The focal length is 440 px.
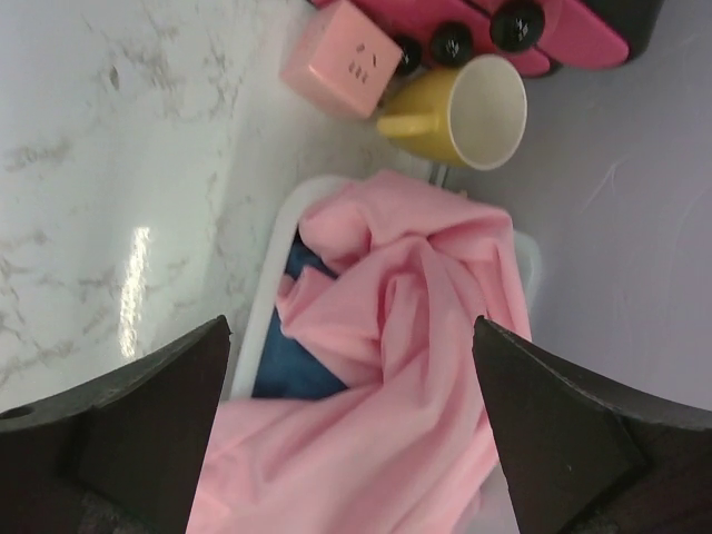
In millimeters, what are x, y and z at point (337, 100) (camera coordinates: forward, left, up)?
(319, 12, 123)

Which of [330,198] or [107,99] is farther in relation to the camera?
[107,99]

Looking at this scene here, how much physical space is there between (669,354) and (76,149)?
0.440 metres

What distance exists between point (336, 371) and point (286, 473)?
6.5 cm

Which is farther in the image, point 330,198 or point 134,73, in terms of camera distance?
point 134,73

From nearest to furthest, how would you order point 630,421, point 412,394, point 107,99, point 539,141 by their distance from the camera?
point 630,421, point 412,394, point 107,99, point 539,141

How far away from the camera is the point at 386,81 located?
0.324m

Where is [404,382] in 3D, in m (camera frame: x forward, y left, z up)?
(0.250, -0.029, -0.066)

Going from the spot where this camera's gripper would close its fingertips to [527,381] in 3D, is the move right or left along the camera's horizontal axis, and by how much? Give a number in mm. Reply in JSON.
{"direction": "right", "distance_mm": 43}

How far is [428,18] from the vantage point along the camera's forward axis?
0.973ft

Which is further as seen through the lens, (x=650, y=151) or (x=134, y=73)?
(x=650, y=151)

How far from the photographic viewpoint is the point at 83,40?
10.96 inches

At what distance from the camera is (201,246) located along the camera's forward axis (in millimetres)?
348

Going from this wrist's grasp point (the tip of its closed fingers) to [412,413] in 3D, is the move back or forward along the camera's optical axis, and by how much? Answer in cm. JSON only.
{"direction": "forward", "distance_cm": 10.0}

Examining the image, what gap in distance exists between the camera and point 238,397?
27.5 cm

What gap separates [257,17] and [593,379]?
33.8 cm

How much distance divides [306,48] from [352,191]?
12.5 centimetres

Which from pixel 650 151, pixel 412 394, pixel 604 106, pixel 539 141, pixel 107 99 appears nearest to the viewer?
pixel 412 394

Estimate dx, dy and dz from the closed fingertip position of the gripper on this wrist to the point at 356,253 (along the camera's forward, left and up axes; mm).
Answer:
(124, -4, 30)

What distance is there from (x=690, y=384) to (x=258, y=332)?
297 mm

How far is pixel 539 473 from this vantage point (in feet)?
0.318

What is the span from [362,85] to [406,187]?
0.095m

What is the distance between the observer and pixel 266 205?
36.5 centimetres

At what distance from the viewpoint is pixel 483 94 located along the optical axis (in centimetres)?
32.5

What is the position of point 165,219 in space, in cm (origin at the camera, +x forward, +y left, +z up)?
(32.9, 14.4, 3.7)

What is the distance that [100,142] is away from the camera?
297mm

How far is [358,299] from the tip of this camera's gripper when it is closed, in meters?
0.108
